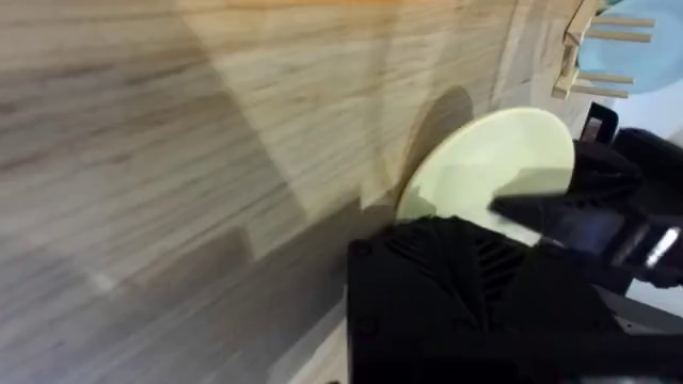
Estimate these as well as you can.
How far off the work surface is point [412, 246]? ~0.032m
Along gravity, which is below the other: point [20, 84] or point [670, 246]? Point [20, 84]
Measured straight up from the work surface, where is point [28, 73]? ~0.000m
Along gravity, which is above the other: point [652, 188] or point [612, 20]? Point [652, 188]
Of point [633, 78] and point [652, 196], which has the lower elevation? Point [633, 78]
